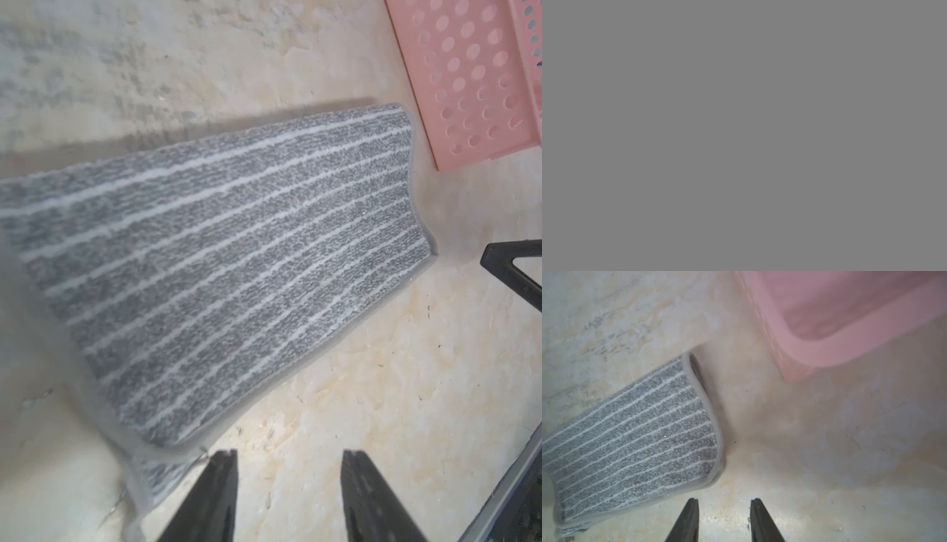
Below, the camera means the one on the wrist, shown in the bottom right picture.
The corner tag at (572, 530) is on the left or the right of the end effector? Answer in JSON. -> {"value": "left"}
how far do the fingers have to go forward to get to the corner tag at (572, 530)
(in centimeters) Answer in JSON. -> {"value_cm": 4}
